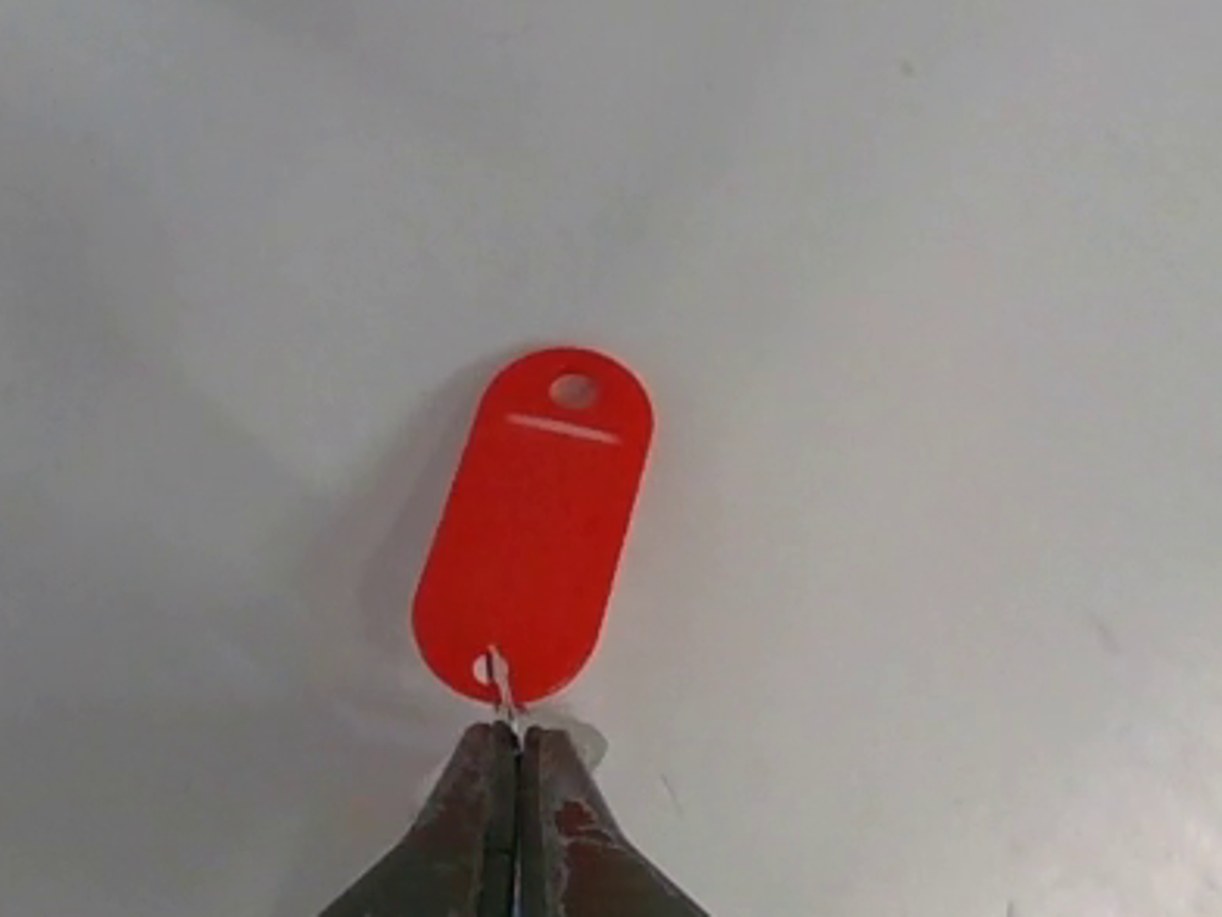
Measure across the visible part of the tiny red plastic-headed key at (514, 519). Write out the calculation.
Physical span ≈ 2.2 cm
Edge pixels: (447, 501), (621, 548)
Apparent span = √((621 - 447)² + (548 - 501)²) = 180 px
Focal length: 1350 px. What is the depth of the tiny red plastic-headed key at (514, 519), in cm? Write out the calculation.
Depth = focal length × physical span / apparent span = 1350 × 2.2 / 180 = 16.5 cm
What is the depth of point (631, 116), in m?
0.174
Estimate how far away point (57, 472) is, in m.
0.177
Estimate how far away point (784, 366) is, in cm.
17.1
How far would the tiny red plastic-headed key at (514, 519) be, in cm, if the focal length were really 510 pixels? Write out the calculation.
Depth = focal length × physical span / apparent span = 510 × 2.2 / 180 = 6.2 cm
